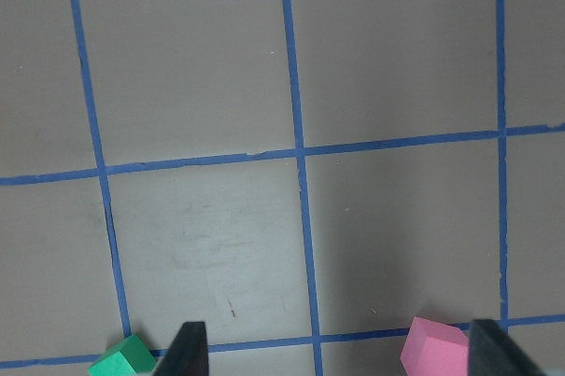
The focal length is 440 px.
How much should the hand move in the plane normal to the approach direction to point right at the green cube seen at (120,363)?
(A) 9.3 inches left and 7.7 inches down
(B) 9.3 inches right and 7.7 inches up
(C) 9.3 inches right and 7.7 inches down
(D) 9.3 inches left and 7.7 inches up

A

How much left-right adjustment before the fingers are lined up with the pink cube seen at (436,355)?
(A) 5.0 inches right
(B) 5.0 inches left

A

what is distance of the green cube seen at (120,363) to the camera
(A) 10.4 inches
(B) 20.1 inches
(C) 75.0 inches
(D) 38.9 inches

B

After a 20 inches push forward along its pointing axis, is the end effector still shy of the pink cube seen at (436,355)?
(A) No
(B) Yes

A

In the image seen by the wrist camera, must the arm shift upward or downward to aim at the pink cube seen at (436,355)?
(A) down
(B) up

A

